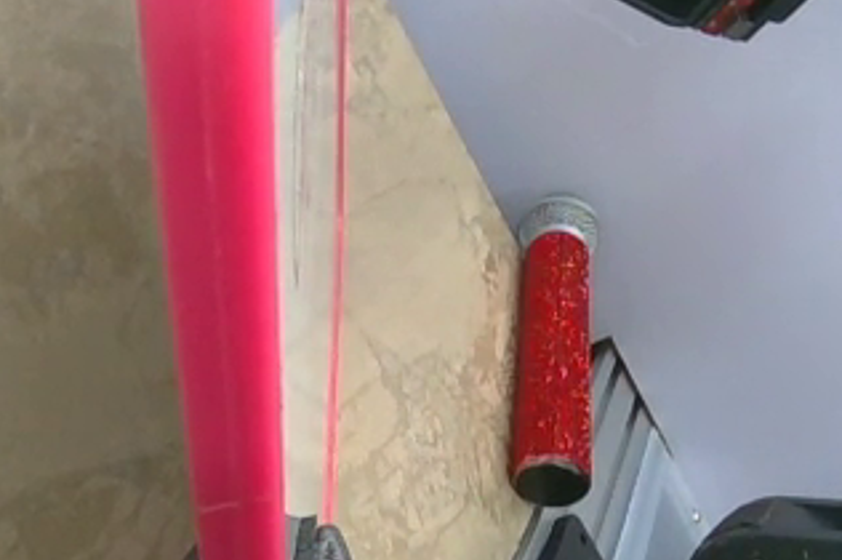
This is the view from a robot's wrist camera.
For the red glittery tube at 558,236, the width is four centimetres.
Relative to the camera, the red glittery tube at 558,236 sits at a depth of sixty-four centimetres.
